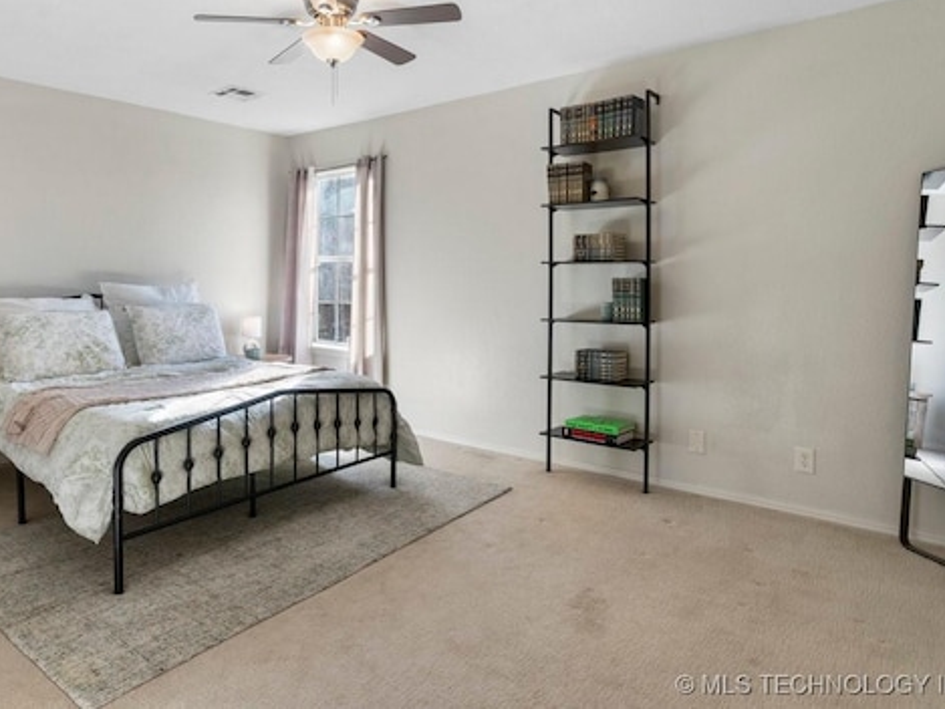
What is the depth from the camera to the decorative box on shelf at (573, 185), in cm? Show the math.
Edge pixels: (547, 179), (593, 179)
Actual size parallel to the image plane ≈ 27.3 cm
Apparent size = 593 − 547 = 46 px
Focal length ≈ 660 px
Distance = focal length × actual size / apparent size = 660 × 27.3 / 46 = 391.7 cm
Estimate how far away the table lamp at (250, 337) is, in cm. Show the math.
Edge pixels: (251, 315), (253, 359)
Actual size parallel to the image plane ≈ 35.3 cm
Apparent size = √((253 − 251)² + (359 − 315)²) = 44 px
Distance = focal length × actual size / apparent size = 660 × 35.3 / 44 = 529.5 cm
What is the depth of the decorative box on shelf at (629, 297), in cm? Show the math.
Edge pixels: (629, 276), (629, 323)
Actual size parallel to the image plane ≈ 26.6 cm
Apparent size = 323 − 276 = 47 px
Distance = focal length × actual size / apparent size = 660 × 26.6 / 47 = 373.5 cm
